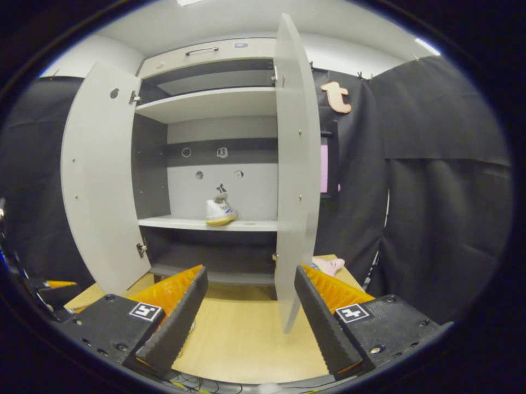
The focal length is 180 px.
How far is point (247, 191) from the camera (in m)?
0.698
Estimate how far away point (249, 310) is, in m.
0.455
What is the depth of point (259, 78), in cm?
49.5
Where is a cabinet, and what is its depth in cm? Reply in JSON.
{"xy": [205, 137], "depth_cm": 65.0}
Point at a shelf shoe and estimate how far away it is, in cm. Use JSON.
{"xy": [220, 212], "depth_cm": 45.3}
